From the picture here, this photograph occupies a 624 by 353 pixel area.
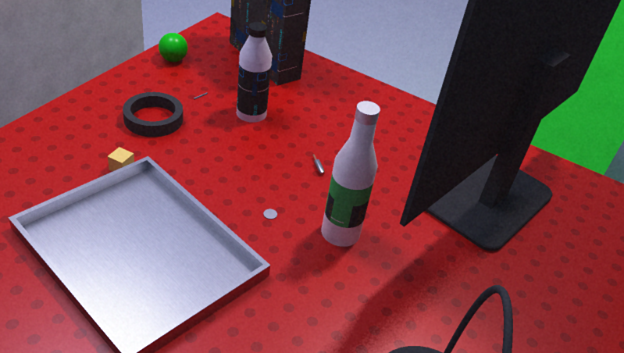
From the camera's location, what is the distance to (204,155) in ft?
3.434

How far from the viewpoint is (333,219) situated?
0.901 metres

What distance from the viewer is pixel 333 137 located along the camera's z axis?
1.128 meters

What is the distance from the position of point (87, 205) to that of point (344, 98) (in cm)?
54.0

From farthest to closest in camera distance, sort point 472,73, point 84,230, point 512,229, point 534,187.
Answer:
point 534,187, point 512,229, point 84,230, point 472,73

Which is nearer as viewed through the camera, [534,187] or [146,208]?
[146,208]

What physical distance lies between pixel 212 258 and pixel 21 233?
0.846ft

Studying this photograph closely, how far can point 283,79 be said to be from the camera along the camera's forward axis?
1.230 m

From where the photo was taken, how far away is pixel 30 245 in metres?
0.833

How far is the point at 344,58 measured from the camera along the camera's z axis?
260.5 cm

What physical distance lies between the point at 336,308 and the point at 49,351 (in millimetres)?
361

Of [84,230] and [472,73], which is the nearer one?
[472,73]

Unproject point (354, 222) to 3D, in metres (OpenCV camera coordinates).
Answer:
(0.062, 0.066, 0.898)

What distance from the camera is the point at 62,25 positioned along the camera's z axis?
4.507ft

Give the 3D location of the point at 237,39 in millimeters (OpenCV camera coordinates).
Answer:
(-156, -286, 1303)

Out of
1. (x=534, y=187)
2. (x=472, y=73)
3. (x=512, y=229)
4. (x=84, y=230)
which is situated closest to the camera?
(x=472, y=73)

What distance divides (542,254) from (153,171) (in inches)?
24.55

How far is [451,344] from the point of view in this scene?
659mm

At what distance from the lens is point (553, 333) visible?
0.854 meters

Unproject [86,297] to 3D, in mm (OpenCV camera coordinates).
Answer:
(-290, 155, 802)

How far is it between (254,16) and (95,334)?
2.283ft

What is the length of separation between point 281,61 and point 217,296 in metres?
0.548

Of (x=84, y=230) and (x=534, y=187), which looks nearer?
(x=84, y=230)
